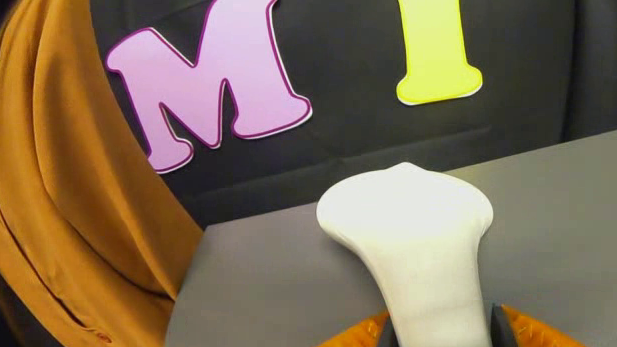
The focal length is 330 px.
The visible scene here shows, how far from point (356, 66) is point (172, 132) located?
0.376 m

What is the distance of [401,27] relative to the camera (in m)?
0.531

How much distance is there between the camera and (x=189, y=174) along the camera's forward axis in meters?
0.645

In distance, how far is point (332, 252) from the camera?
0.729 ft

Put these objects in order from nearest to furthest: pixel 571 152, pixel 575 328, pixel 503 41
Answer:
pixel 575 328 → pixel 571 152 → pixel 503 41

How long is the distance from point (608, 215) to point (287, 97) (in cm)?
53.5

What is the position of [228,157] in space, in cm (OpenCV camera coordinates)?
(-16.1, -3.5, 63.3)

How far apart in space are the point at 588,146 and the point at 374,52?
43.5 cm

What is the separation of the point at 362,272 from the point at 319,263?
3.5 centimetres

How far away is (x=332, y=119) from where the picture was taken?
613mm

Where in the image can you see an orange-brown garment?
[61,184]

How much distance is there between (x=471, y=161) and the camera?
667mm

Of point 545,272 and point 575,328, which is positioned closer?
point 575,328

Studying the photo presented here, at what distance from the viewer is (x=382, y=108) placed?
1.999ft

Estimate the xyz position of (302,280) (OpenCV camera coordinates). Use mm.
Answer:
(-9, 80, 211)

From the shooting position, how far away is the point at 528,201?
0.187 meters

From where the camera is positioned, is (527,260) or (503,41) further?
(503,41)

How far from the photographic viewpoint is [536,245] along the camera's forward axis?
0.154 m
